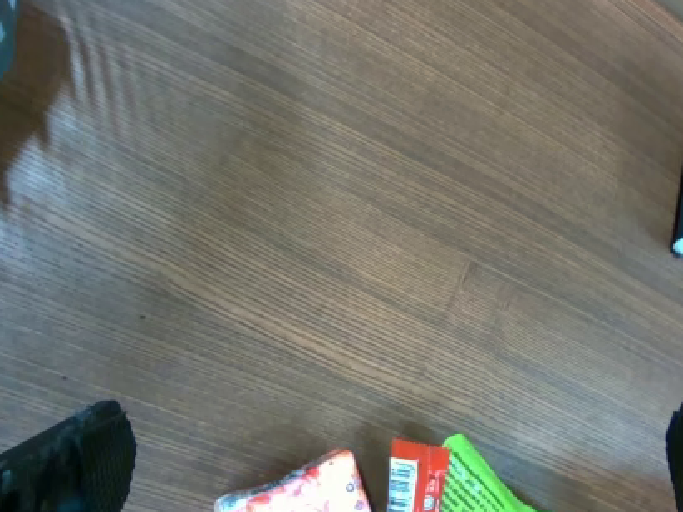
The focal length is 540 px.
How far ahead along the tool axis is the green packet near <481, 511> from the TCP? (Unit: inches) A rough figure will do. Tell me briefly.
The green packet near <481, 511>: 6 in.
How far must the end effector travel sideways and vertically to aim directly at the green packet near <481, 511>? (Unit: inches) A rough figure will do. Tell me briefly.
Just 2 in right and 8 in down.
